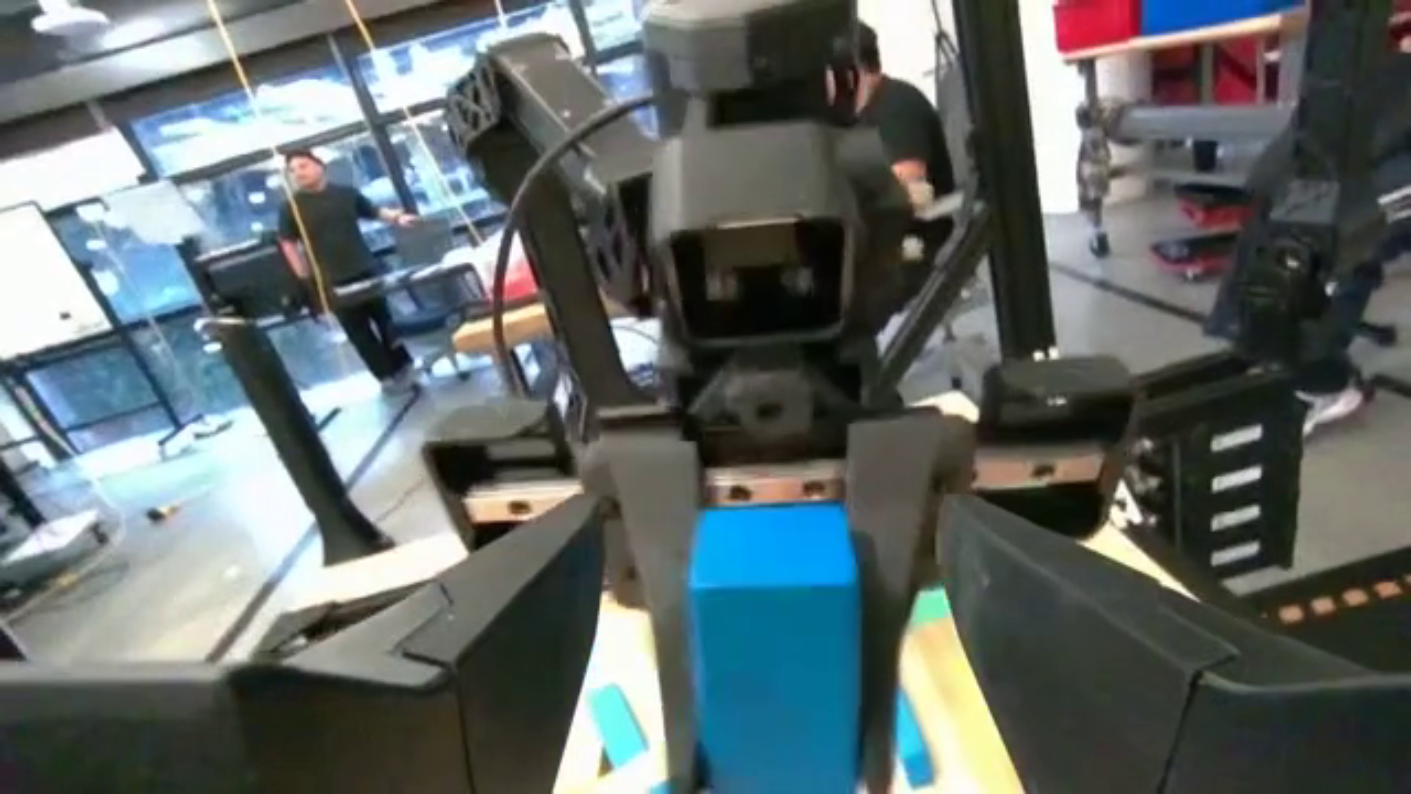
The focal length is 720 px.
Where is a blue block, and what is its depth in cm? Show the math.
Pixel: (777, 596)
Edges: (691, 649), (858, 649)
Size in the image = 858 - 691 = 167 px
True size ≈ 2.9 cm
Distance = focal length * true size / size in the image = 720 * 2.9 / 167 = 12.5 cm
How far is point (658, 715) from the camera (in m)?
0.48
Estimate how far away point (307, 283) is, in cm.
389.1
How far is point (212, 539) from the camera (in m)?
3.24
